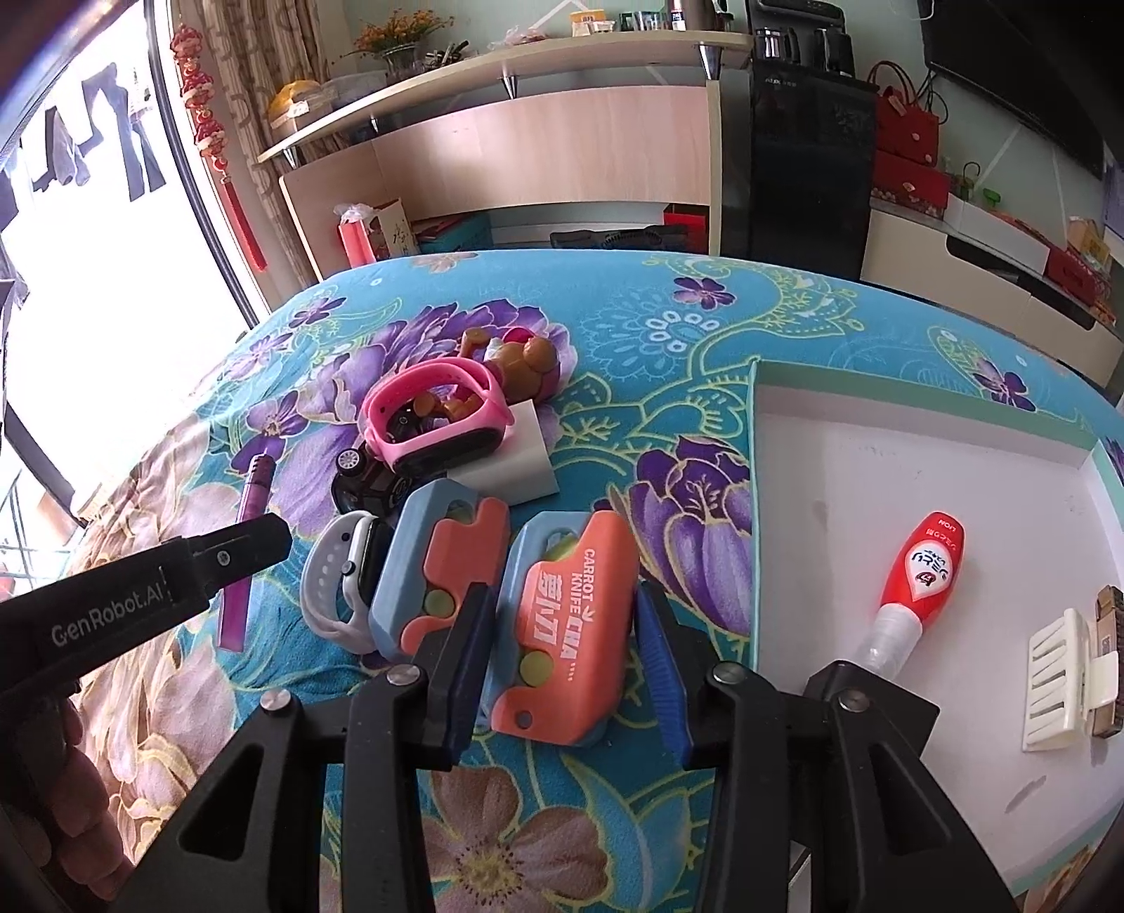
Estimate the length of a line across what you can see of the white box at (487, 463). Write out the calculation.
Real size ≈ 4.0 cm
Opposite edges: (448, 475), (545, 446)
Apparent size = sqrt((545 - 448)^2 + (475 - 446)^2) = 101 px
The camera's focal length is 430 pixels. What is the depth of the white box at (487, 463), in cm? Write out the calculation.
Distance from the camera = focal length * real size / apparent size = 430 * 4.0 / 101 = 17.0 cm
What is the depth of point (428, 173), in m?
1.21
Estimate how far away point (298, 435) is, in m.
0.24
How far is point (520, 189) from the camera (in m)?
1.20
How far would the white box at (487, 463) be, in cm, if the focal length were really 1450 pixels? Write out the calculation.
Distance from the camera = focal length * real size / apparent size = 1450 * 4.0 / 101 = 57.4 cm
